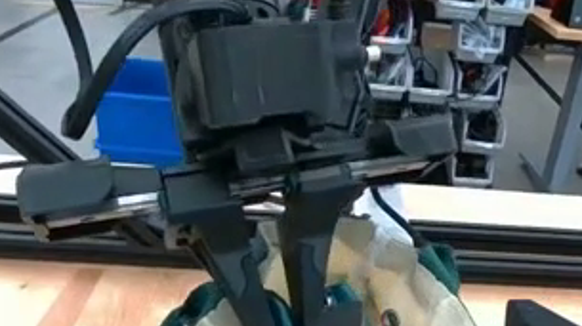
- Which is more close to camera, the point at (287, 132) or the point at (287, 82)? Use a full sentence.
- The point at (287, 132) and the point at (287, 82) differ in depth, and the closer of them is the point at (287, 82).
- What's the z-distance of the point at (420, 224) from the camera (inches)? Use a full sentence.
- The camera sees the point at (420, 224) at a depth of 22.4 inches.
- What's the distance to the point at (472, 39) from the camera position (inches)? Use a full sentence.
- The distance from the camera to the point at (472, 39) is 79.2 inches.
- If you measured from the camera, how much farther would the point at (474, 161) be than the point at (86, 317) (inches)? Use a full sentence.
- In this image, the point at (474, 161) is behind the point at (86, 317) by roughly 66.4 inches.
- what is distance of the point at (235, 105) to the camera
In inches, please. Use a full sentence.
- Seen from the camera, the point at (235, 105) lies at a depth of 8.5 inches.
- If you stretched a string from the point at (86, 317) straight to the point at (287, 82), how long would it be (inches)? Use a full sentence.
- distance from the point at (86, 317) to the point at (287, 82) is roughly 12.7 inches
